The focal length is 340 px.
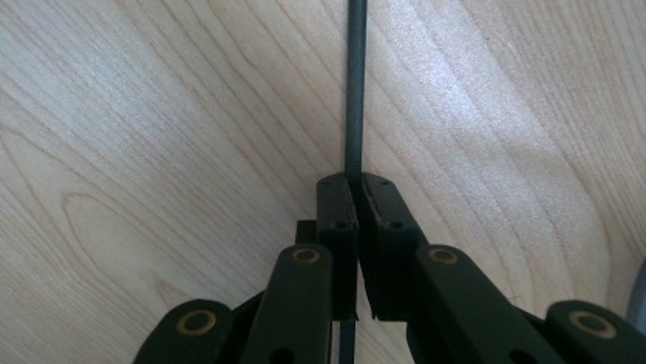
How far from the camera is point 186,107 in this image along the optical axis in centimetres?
10.1

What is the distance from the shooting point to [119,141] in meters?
0.104

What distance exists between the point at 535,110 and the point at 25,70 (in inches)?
5.94

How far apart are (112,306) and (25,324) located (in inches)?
1.41

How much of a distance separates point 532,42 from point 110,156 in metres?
0.130

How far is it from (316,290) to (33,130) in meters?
0.105

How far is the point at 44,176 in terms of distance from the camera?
108mm

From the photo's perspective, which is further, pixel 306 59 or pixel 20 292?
pixel 20 292

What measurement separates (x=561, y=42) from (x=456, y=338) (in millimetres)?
88

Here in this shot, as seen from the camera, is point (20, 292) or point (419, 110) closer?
point (419, 110)

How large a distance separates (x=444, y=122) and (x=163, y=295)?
112 mm

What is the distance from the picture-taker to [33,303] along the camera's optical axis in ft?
0.401

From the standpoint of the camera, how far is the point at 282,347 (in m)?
0.049

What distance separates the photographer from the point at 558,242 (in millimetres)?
110

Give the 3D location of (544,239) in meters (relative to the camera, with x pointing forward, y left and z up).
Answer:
(0.110, -0.073, -0.019)

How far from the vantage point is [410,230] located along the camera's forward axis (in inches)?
2.79

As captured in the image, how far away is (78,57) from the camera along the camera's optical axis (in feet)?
0.319

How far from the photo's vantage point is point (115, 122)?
0.102 meters

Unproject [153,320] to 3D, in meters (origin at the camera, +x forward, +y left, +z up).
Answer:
(0.123, 0.062, -0.051)

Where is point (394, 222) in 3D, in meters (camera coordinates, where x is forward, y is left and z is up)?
(0.072, -0.015, -0.009)
